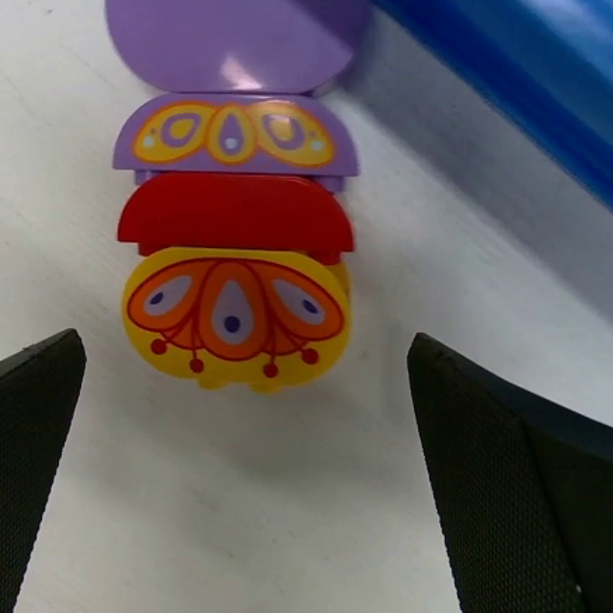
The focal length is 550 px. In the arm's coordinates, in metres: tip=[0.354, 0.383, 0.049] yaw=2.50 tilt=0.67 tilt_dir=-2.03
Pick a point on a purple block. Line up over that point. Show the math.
Purple block: at (180, 132)
Where the gripper would land: (244, 344)
Error right in the image ~ -0.015 m
Error up in the image ~ 0.056 m
Image right, in the arm's axes = (cos(yaw), sin(yaw)) = (cos(2.50), sin(2.50)) = (-0.801, 0.598)
Image up, in the arm's axes = (-sin(yaw), cos(yaw)) = (-0.598, -0.801)
Move = error right * image right + error up * image up = -0.015 * (-0.801, 0.598) + 0.056 * (-0.598, -0.801) = (-0.021, -0.054) m
New position = tip + move = (0.354, 0.383) + (-0.021, -0.054) = (0.333, 0.329) m
Distance to move = sqrt((-0.021)**2 + (-0.054)**2) = 0.058 m
Already lined up (within 0.02 m)? 0.058 >= 0.02, so no
